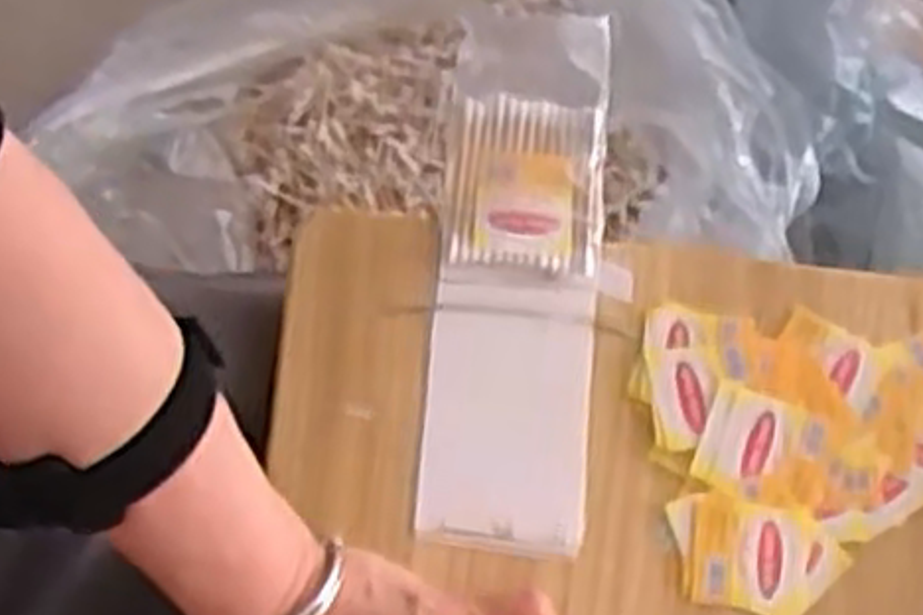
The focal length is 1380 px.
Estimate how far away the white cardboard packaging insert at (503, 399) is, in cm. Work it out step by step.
Opposite edges: (521, 280), (497, 553)
Physical size ≈ 10.3 cm
Size in pixels = √((521 - 497)² + (553 - 280)²) = 274 px
Distance from the camera = focal length × physical size / size in pixels = 1380 × 10.3 / 274 = 51.9 cm
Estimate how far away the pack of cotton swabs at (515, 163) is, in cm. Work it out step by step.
Opposite edges: (538, 11), (525, 281)
Physical size ≈ 10.6 cm
Size in pixels = √((538 - 525)² + (281 - 11)²) = 270 px
Distance from the camera = focal length × physical size / size in pixels = 1380 × 10.6 / 270 = 54.2 cm
